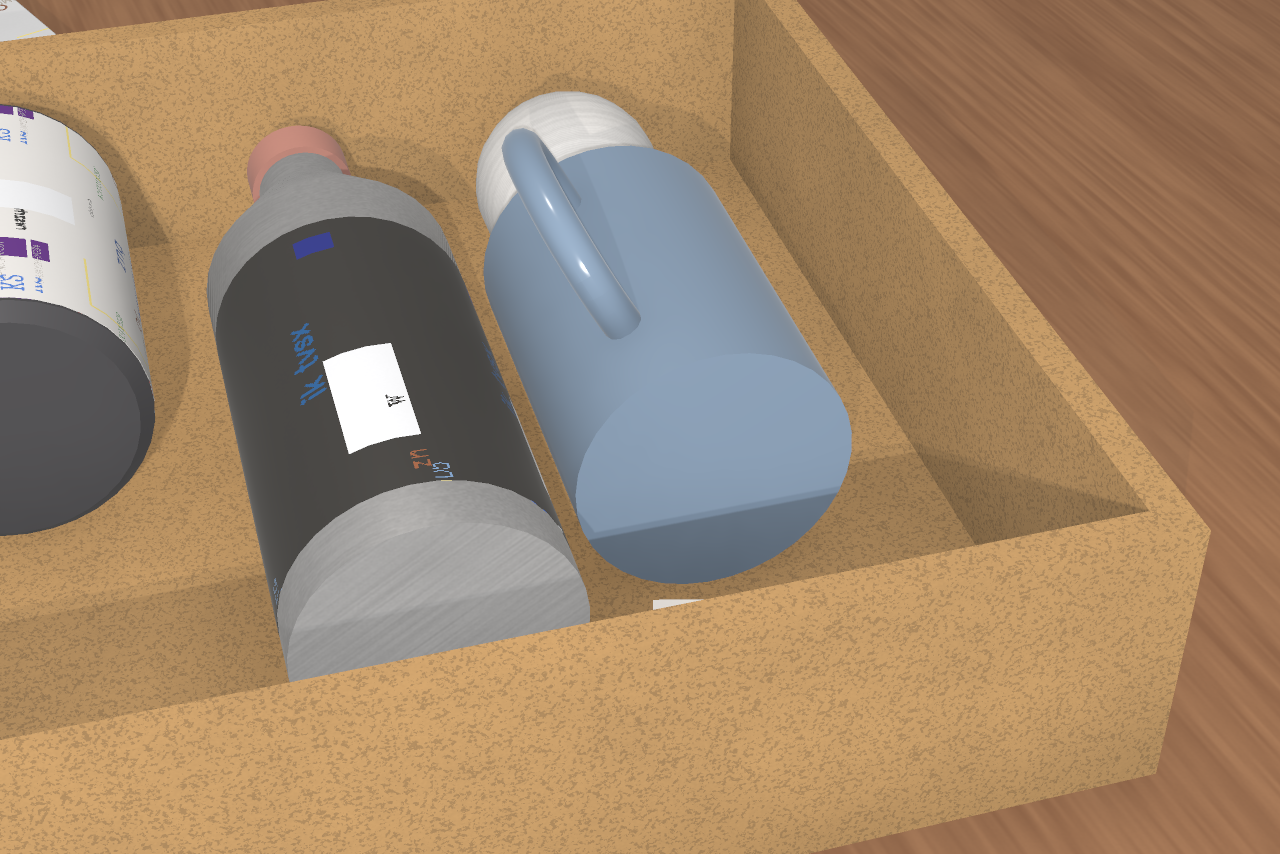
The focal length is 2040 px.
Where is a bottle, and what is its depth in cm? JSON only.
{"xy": [375, 426], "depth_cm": 46.4}
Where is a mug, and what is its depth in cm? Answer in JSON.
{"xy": [660, 364], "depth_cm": 48.3}
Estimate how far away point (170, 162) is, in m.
0.634
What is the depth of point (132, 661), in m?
0.502
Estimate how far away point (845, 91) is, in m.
0.581
